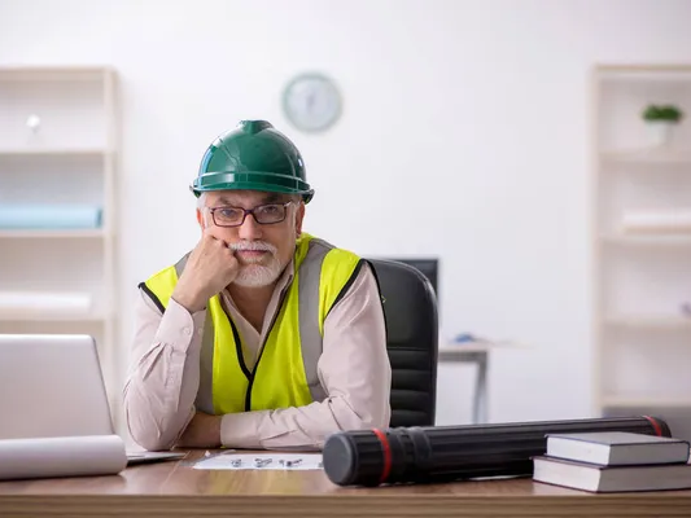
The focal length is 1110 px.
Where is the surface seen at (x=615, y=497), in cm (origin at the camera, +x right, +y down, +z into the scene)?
(29, 26, 119)

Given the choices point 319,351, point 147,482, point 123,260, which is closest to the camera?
point 147,482

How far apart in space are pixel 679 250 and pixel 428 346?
3.49 meters

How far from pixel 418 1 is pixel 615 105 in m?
1.12

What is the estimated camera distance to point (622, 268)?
553cm

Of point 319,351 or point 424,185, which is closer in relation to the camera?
point 319,351

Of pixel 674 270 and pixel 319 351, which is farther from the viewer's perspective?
pixel 674 270

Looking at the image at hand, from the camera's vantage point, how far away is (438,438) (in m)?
1.30

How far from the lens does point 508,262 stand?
217 inches

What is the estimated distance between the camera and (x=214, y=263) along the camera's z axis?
2.10m

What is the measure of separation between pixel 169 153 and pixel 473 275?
1631 millimetres

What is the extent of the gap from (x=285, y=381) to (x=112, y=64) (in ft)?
12.4

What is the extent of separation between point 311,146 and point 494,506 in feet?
14.4

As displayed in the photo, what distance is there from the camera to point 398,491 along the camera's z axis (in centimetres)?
123

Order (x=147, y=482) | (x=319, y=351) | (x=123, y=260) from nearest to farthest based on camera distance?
(x=147, y=482) → (x=319, y=351) → (x=123, y=260)

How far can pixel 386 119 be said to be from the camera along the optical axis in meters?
5.52

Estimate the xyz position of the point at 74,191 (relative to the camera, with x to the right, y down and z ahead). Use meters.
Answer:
(-1.35, -0.34, 5.51)

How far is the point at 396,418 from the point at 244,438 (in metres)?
0.55

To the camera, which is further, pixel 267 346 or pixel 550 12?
pixel 550 12

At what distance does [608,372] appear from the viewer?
5.52m

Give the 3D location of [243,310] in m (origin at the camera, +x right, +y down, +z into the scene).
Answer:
(-0.21, 0.10, 2.21)

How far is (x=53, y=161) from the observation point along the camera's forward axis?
5.51m

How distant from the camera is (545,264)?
551 cm
